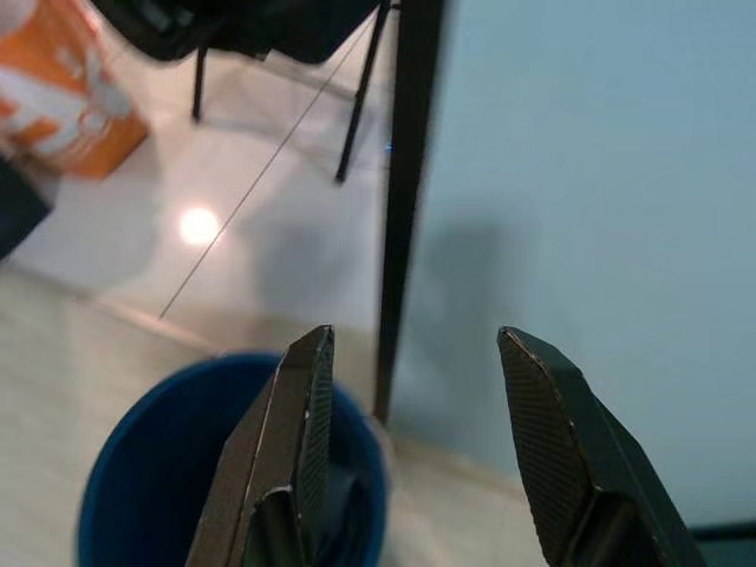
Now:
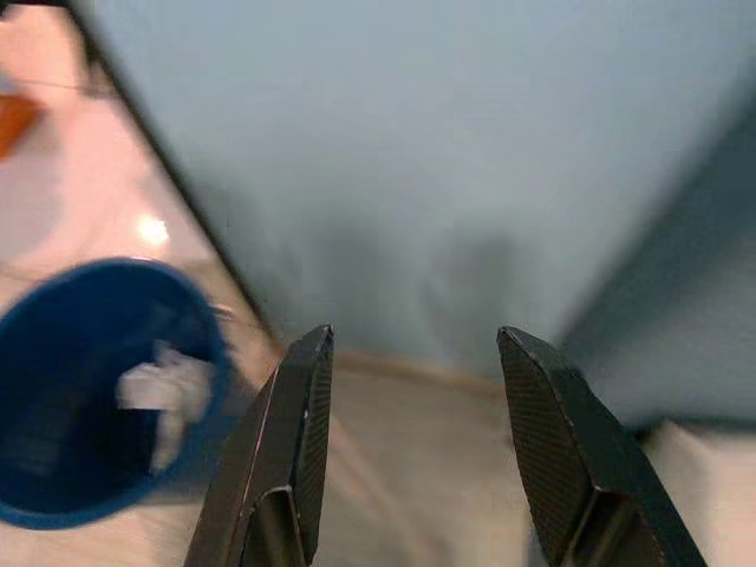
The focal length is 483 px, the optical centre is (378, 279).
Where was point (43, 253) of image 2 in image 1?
[137, 288]
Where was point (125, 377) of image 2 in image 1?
hidden
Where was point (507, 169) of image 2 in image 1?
out of view
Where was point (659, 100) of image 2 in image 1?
out of view
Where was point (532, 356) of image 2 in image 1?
on the gripper
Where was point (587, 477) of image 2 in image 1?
on the gripper
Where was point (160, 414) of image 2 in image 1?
hidden
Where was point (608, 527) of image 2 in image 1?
on the gripper
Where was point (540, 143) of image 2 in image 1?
out of view
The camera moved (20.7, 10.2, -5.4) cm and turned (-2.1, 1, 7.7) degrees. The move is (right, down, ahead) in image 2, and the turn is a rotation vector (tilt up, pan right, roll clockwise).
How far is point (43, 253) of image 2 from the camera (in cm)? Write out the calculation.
Same point in image 1: (137, 288)
Lens distortion: small
With the camera's turn undone = (137, 288) rotated by (2.1, -1, -7.7) degrees = (129, 303)
Parallax in x = 129 - 43 = 86 px
Pixels from centre = 129 - 378 = -249 px
Depth = (focal length × move right - pixels from centre × move ahead) / parallax = (483 × 20.7 - (-249) × (-5.4)) / 86 = (9998.1 - 1344.6) / 86 = 8653.5 / 86 = 100.6 cm
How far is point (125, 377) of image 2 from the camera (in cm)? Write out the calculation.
Same point in image 1: hidden, so can't triangulate
Estimated depth ≈ 73.7 cm
